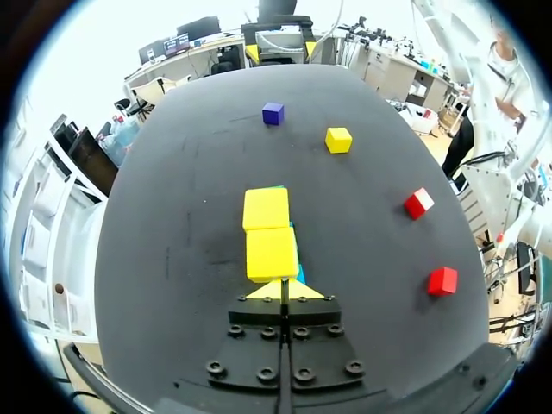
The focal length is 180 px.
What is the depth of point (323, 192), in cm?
23.6
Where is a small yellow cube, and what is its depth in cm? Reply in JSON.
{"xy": [265, 204], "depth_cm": 12.5}
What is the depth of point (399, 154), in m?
0.28
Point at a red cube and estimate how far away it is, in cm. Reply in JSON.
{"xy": [418, 203], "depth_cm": 19.7}
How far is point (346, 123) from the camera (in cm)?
31.4
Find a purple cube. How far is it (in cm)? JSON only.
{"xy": [272, 111], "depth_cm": 28.2}
